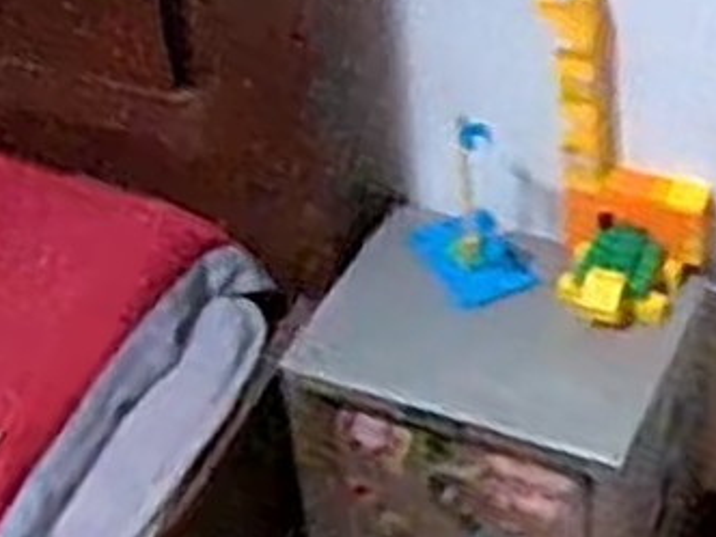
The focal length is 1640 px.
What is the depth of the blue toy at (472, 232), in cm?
149.0
